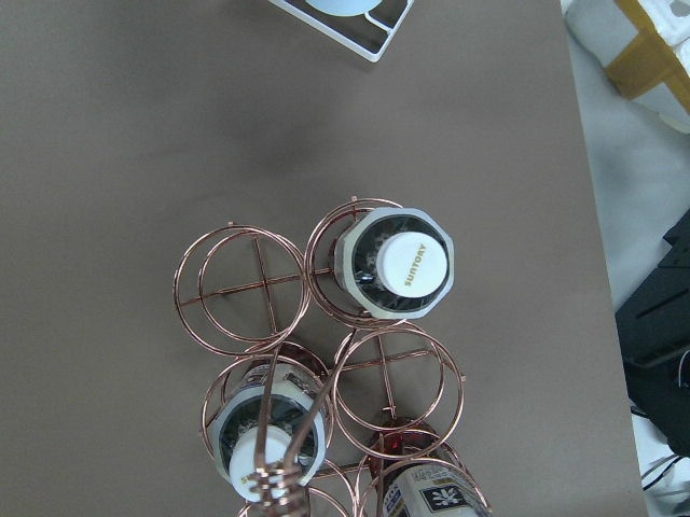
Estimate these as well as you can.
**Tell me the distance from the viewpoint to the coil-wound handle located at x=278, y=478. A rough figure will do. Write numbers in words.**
twenty-three centimetres

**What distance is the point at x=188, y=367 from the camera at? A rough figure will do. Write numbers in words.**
forty-five centimetres

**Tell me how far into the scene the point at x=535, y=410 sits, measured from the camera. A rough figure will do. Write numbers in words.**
forty-five centimetres

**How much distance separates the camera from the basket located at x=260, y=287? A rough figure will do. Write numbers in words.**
forty-five centimetres

